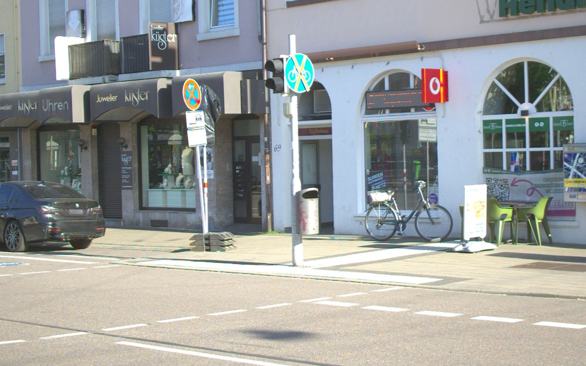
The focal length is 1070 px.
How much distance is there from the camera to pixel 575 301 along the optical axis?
1176cm

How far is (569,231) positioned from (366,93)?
5.43m

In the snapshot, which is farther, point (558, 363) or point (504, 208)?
point (504, 208)

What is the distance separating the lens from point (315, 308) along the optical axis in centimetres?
1152

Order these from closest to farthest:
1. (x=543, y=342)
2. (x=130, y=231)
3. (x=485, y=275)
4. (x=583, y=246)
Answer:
(x=543, y=342), (x=485, y=275), (x=583, y=246), (x=130, y=231)

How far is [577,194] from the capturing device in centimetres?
1882

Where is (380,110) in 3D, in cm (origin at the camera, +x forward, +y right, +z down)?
(2255, 184, -151)

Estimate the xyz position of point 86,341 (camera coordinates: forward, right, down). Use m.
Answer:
(9.46, -1.82, 1.39)

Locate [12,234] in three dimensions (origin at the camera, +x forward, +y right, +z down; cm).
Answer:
(2191, -575, 105)

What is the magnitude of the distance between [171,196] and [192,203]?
38.6 inches

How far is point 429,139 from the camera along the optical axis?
25027 millimetres

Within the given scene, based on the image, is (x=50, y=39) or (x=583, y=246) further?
(x=50, y=39)

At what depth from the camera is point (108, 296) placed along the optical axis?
1274 cm

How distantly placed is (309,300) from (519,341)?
11.3ft

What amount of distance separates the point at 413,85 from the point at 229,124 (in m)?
5.67

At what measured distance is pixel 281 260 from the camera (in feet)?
55.1

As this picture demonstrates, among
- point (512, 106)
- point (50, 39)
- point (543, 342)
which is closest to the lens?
point (543, 342)

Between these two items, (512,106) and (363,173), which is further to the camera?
(363,173)

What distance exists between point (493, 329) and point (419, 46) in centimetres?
1230

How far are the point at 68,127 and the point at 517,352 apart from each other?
24553 millimetres

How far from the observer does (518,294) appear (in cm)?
1258

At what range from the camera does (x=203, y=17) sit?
2592 centimetres

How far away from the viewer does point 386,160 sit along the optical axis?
23.9 meters
